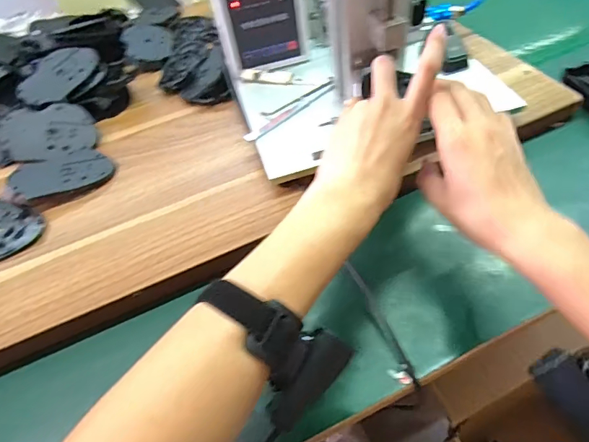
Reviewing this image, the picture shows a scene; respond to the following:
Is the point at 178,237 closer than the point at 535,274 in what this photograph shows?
No

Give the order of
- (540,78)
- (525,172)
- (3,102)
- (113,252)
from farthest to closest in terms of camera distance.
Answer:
(3,102) → (540,78) → (113,252) → (525,172)

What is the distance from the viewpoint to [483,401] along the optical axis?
24.92 inches

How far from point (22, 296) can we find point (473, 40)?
0.661 meters

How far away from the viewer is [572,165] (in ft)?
1.559

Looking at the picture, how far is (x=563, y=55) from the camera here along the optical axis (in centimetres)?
60.9

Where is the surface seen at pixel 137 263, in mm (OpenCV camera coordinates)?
(-156, 42, 435)

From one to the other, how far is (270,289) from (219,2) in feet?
1.302

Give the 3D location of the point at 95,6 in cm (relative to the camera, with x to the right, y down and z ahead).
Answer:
(-40.3, -43.9, 87.8)

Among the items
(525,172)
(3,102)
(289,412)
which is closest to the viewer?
(289,412)

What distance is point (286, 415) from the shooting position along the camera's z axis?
0.939 feet

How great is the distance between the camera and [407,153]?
346 millimetres

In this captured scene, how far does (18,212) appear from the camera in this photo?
0.495 meters

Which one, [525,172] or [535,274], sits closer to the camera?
[535,274]

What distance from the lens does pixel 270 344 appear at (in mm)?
260

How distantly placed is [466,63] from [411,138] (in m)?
0.265

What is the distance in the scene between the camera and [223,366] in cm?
24.2

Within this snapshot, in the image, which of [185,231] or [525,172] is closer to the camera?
[525,172]

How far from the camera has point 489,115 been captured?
33.8 cm

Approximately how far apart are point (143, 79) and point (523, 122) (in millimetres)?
539

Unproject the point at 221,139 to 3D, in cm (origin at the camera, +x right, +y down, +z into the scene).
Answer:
(-9.1, -10.5, 54.6)

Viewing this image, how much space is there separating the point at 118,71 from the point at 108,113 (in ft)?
0.236

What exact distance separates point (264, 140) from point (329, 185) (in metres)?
0.189
